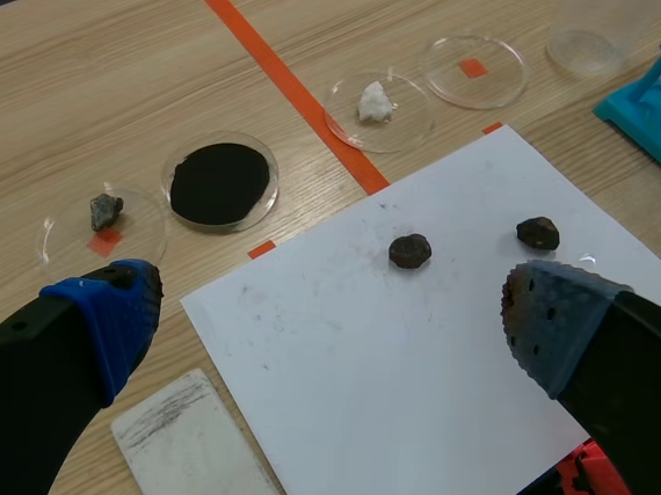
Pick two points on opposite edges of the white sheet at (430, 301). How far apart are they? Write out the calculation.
Real span: about 21.7 cm
Edge pixels: (373, 196), (530, 482)
Span in pixels = sqrt((530 - 373)^2 + (482 - 196)^2) = 326 px
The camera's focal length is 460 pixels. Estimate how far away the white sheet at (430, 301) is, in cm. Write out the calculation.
Distance from the camera = focal length * real span / span in pixels = 460 * 21.7 / 326 = 30.6 cm
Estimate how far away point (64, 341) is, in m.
0.083
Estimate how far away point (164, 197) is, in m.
0.354
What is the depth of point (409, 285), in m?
0.317
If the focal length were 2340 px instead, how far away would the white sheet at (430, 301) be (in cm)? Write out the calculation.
Distance from the camera = focal length * real span / span in pixels = 2340 * 21.7 / 326 = 155.8 cm
